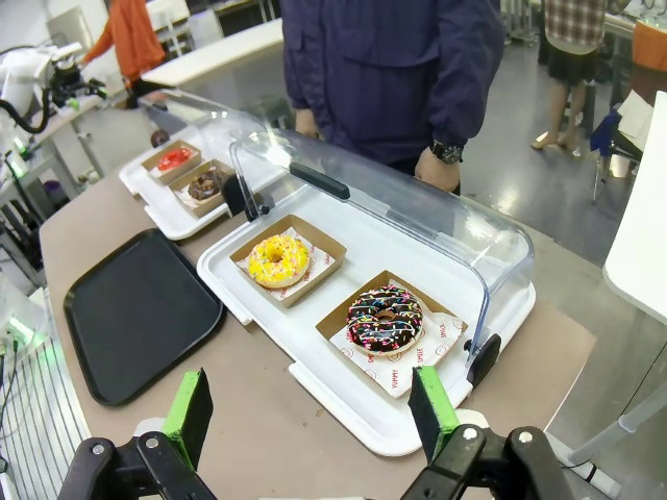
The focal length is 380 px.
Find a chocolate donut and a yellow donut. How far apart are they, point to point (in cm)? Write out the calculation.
Chocolate donut: pixel (386, 318), depth ≈ 44.4 cm
Yellow donut: pixel (278, 260), depth ≈ 56.5 cm
Gap across the image ≈ 16.0 cm
Depth gap = 56.5 − 44.4 = 12.1 cm
Straight-line distance = √(gap across the image² + depth gap²) = √(16.0² + 12.1²) = 20.1 cm
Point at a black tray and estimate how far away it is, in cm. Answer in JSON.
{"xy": [140, 309], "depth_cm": 57.9}
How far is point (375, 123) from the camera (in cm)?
71.8
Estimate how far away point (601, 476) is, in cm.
85.4
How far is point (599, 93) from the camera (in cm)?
203.6
